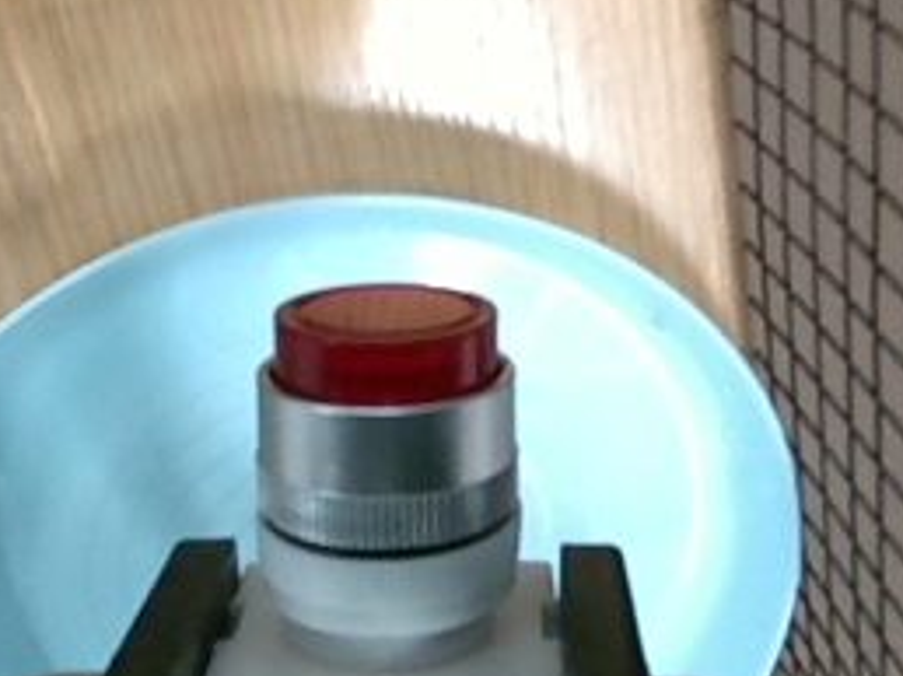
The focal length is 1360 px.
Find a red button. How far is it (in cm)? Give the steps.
Pixel: (365, 348)
Endpoints: (278, 345), (495, 345)
Span in the image = 495 - 278 = 217 px
Physical span: about 2.2 cm
Distance from the camera = focal length * physical span / span in the image = 1360 * 2.2 / 217 = 13.8 cm
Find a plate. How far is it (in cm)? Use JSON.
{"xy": [85, 439], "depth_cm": 25.8}
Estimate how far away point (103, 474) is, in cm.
26.2
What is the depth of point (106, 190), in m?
0.241
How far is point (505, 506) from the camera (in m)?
0.140
